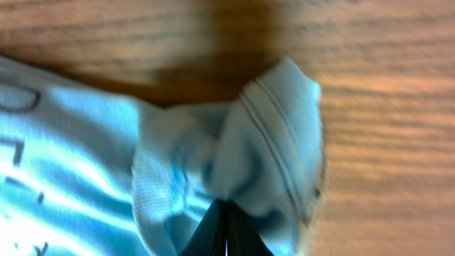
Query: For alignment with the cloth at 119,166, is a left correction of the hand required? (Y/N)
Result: Y
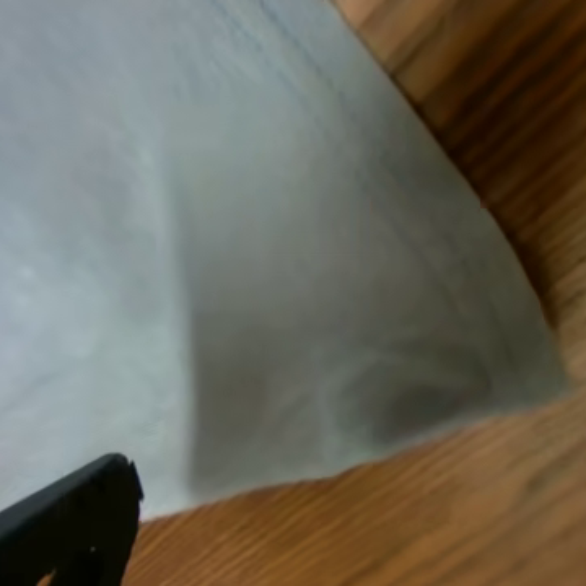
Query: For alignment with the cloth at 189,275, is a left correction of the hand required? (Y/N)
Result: Y
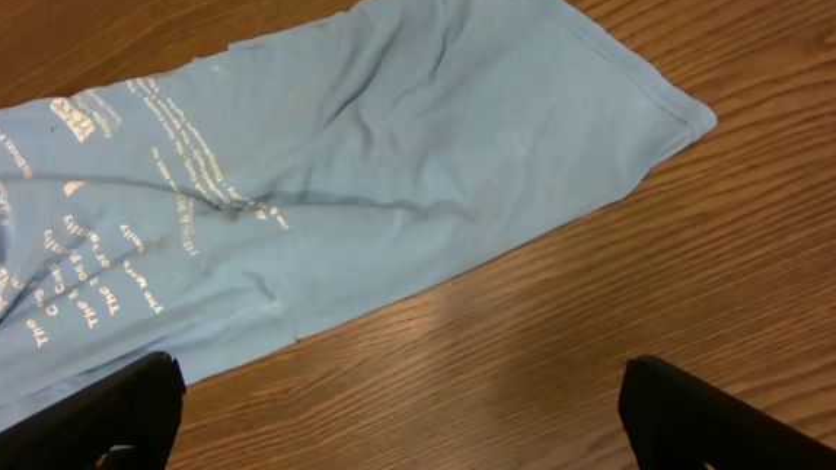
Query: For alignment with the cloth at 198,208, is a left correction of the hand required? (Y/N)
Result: Y
